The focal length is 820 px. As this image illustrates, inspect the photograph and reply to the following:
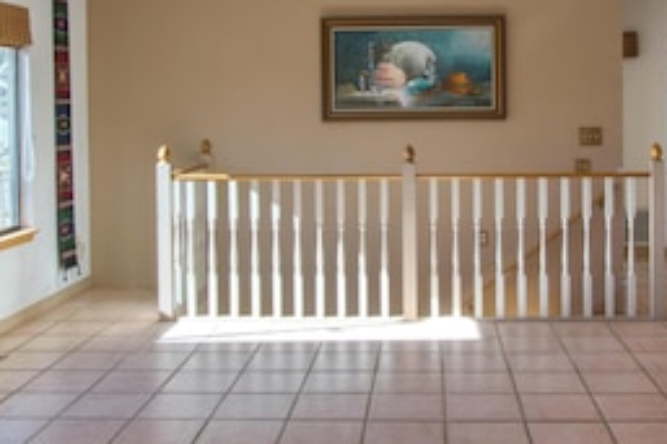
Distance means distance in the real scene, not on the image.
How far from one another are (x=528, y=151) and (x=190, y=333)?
292cm

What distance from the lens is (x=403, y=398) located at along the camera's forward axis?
13.1ft

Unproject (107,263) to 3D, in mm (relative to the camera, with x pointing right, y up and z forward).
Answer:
(-1737, -295, 6728)

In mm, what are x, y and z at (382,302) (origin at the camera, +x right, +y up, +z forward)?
(332, -498, 5308)

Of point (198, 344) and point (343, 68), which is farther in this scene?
point (343, 68)

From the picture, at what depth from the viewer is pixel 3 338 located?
5339mm

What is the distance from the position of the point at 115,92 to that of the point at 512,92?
3.12 m

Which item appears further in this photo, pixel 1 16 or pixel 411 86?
pixel 411 86

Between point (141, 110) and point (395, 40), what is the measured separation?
2068 mm

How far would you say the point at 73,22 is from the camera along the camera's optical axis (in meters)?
6.32

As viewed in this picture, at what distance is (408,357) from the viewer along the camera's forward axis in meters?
4.60

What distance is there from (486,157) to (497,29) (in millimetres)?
1011

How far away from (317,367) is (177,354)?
861 mm

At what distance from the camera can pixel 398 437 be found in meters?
3.56

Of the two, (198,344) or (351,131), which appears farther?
(351,131)

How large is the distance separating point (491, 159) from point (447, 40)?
101 centimetres

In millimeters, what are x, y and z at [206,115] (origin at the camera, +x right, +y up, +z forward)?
(-981, 856, 6544)

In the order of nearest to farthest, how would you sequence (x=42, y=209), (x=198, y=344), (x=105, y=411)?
(x=105, y=411)
(x=198, y=344)
(x=42, y=209)

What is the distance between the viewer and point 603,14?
6186mm

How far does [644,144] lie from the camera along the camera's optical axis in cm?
724

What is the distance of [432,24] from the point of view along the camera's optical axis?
20.6 ft

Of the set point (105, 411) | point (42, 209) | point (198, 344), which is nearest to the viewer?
point (105, 411)

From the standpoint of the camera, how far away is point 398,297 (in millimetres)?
6394
